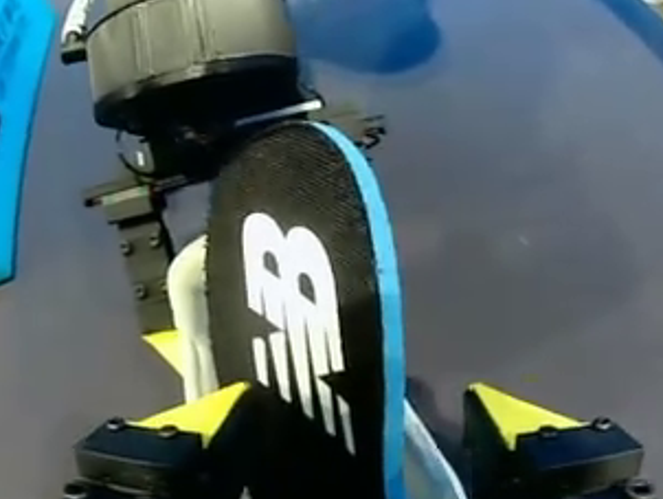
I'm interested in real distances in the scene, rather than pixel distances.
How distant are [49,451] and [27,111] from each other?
0.304 m

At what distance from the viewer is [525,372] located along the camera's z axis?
8.89 inches

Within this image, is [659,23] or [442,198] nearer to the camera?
[442,198]

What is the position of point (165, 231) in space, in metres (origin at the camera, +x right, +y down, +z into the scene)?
(-0.075, -0.007, 0.200)

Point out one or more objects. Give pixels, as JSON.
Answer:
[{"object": "black insole", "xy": [312, 401]}]

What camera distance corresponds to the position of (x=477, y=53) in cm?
33.9

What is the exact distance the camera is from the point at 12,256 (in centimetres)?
29.2

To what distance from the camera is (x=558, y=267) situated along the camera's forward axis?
25.1cm

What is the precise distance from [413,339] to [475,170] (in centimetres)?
12.0

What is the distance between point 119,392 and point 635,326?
0.302m

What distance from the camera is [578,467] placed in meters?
0.067

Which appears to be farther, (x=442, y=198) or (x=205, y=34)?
(x=442, y=198)

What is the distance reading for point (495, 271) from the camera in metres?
0.254

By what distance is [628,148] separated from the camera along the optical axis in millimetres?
283

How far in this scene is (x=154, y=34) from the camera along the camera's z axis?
10.9 cm

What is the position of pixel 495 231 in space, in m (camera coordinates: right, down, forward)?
(0.098, -0.010, 0.266)

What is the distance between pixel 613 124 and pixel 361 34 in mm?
220

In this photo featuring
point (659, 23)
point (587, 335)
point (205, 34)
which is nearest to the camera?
point (205, 34)
